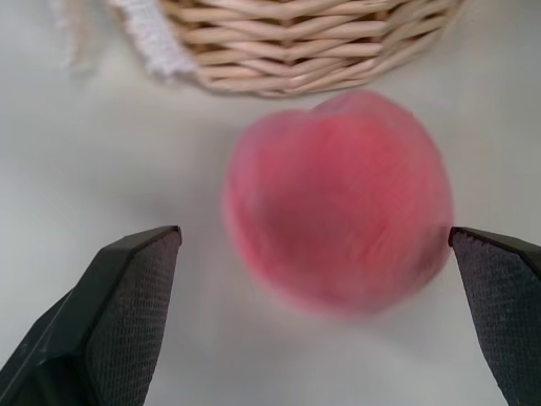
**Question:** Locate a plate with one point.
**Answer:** I can't find the plate in this picture.

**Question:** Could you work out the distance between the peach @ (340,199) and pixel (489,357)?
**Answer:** Straight line: 0.046 m.

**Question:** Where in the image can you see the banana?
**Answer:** No banana in view, so I can't say.

